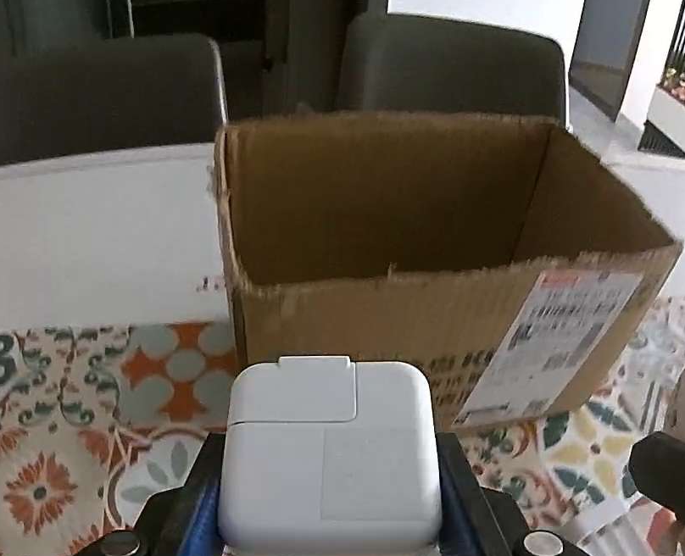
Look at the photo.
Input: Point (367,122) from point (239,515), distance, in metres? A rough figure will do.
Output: approx. 0.27 m
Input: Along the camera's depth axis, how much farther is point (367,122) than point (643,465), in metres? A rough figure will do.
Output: approx. 0.20 m
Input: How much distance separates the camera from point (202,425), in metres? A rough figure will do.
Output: approx. 0.32 m
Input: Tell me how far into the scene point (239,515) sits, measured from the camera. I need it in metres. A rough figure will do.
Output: approx. 0.09 m
